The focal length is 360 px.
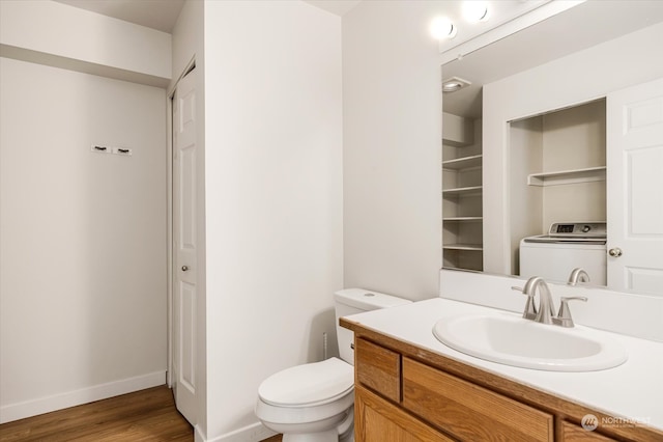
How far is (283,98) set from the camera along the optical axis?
2045 mm

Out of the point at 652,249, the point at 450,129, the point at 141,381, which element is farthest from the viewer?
the point at 141,381

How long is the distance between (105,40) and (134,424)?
7.71 ft

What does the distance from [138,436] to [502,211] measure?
2198mm

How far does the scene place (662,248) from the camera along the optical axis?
1020 millimetres

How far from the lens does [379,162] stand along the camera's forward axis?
79.1 inches

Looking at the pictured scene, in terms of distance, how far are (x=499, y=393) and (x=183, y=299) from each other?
1822 mm

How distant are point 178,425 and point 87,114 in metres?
2.07

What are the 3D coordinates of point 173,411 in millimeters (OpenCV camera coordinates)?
(-987, 1188, 2219)

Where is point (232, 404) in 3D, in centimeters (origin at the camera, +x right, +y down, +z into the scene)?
(-50, 93, 181)

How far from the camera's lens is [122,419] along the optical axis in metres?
2.12

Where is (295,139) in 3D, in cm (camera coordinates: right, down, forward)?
(-21, -48, 210)

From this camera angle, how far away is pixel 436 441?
952 mm

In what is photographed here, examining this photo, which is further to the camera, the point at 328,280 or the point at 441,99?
the point at 328,280

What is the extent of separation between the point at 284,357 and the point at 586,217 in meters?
1.60

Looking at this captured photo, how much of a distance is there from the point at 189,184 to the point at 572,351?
6.32ft

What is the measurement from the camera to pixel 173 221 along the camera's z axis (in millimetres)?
2422

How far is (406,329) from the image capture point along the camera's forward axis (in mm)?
1163

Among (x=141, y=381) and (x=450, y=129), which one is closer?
(x=450, y=129)

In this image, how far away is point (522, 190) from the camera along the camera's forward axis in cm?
135

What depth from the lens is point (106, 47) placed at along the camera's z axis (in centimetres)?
226

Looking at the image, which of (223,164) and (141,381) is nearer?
(223,164)

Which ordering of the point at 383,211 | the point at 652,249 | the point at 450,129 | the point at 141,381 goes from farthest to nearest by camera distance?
the point at 141,381
the point at 383,211
the point at 450,129
the point at 652,249
